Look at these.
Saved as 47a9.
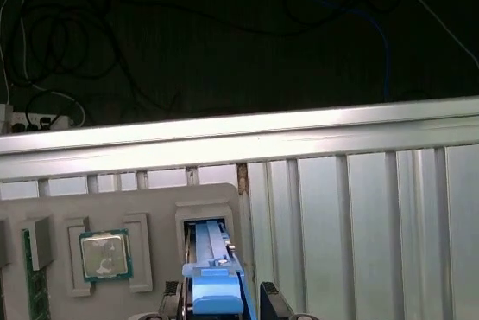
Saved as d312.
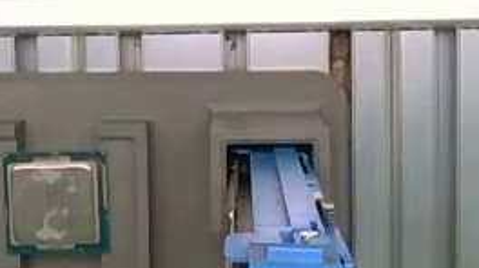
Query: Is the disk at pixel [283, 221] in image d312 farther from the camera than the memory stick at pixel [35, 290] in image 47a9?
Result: No
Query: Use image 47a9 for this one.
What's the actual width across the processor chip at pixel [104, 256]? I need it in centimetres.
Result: 3.6
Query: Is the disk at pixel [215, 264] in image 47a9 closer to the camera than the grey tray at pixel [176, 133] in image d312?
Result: Yes
